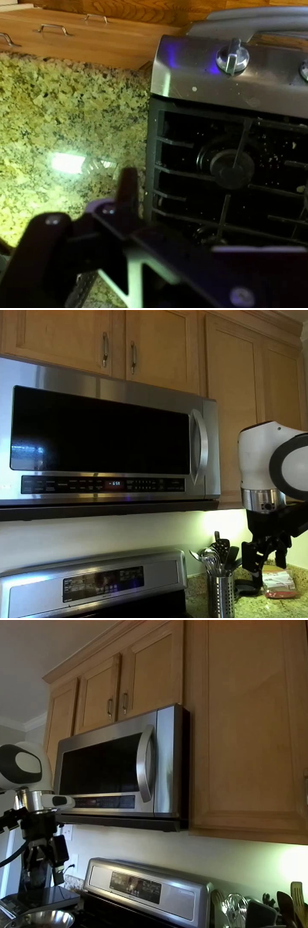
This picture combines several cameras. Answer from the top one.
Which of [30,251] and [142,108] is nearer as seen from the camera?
[30,251]

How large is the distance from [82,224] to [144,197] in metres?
0.53

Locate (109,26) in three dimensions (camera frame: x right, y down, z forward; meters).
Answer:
(-0.154, -0.441, 1.096)

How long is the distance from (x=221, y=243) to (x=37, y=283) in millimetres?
598

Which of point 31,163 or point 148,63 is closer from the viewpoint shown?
point 148,63

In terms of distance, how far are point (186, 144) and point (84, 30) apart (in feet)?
1.98

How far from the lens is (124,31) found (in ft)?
3.35

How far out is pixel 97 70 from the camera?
55.3 cm

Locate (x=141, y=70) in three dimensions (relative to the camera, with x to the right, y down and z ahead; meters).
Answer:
(-0.022, -0.146, 0.548)

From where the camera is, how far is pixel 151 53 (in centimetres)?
70.8

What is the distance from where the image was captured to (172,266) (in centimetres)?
8.1

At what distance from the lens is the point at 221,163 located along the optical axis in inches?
22.42

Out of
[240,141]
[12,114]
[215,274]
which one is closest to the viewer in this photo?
[215,274]

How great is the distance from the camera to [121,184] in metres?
0.14

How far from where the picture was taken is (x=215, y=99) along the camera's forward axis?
495 mm

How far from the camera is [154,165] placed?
0.58 meters

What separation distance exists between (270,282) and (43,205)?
728 millimetres

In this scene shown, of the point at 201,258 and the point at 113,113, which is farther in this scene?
the point at 113,113

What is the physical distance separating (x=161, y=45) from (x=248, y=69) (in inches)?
5.94

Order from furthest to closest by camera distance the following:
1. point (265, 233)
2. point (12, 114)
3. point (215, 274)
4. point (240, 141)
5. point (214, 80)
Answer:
point (12, 114), point (265, 233), point (240, 141), point (214, 80), point (215, 274)

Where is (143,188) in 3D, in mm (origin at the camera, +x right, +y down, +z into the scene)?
(-21, 70, 641)

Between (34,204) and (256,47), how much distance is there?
0.59 m

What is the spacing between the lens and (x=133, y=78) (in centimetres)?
54.1
